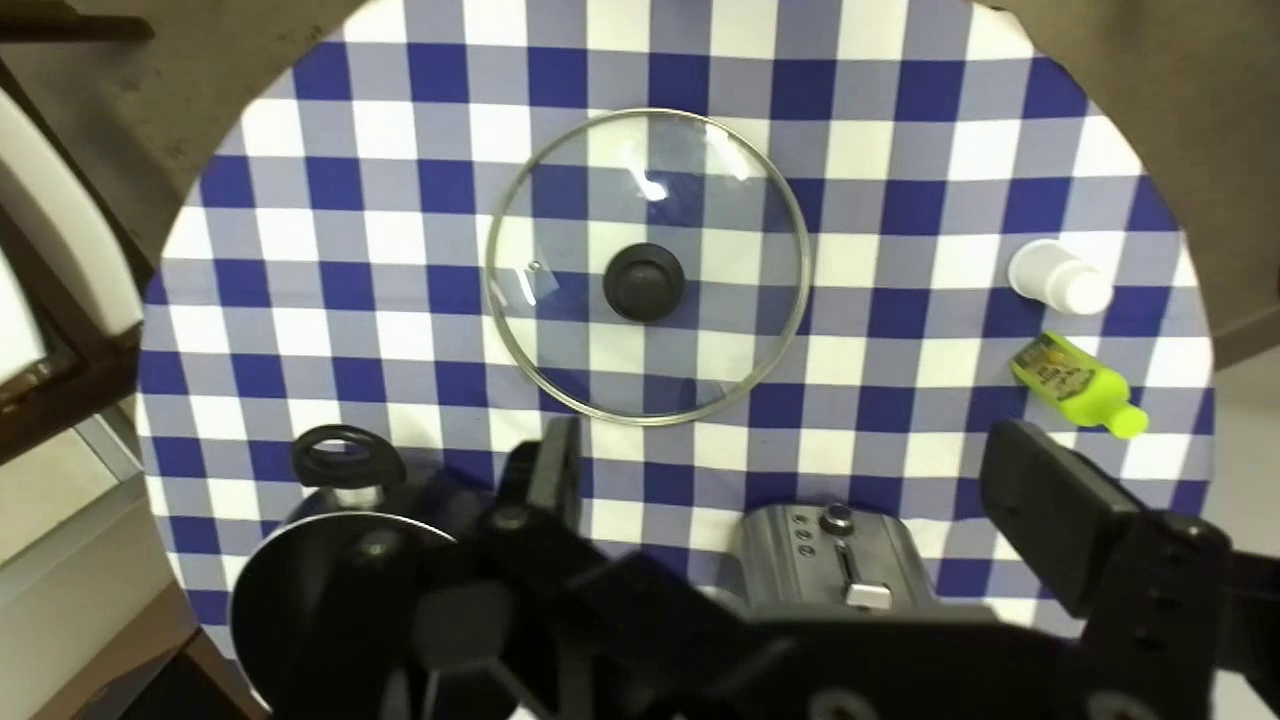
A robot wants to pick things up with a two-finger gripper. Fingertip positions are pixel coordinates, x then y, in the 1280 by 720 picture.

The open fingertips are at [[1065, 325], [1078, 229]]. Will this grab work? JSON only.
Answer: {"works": true}

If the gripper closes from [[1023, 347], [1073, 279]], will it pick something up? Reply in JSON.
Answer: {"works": false, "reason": "finger_hits_object"}

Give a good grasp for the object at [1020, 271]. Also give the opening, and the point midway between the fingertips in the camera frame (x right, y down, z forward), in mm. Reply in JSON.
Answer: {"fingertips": [[1034, 314], [1086, 244]], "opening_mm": 56, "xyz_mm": [292, -58, 511]}

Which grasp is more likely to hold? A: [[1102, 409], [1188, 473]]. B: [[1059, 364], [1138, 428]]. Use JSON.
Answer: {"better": "B", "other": "finger_hits_object"}

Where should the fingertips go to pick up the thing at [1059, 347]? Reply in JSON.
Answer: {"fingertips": [[1046, 434], [1138, 356]]}

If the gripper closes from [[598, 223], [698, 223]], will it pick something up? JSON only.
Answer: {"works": false, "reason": "misses"}

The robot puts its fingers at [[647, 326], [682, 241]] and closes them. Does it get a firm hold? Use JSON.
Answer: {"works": true}

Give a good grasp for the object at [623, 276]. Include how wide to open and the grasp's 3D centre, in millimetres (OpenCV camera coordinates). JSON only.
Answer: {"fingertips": [[594, 263], [694, 292]], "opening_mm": 80, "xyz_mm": [3, -65, 562]}

